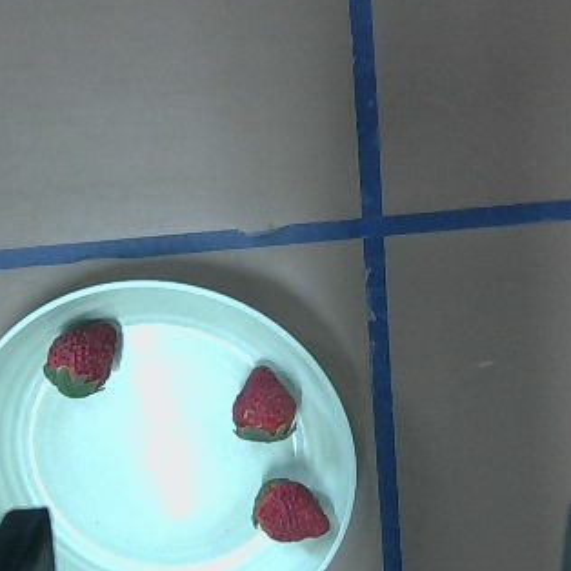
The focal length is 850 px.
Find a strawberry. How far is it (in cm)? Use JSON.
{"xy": [290, 515], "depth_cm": 41.1}
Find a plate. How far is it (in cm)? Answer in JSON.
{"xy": [140, 470], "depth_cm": 43.8}
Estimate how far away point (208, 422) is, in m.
0.428
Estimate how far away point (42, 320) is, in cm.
40.5
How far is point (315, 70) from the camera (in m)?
0.381
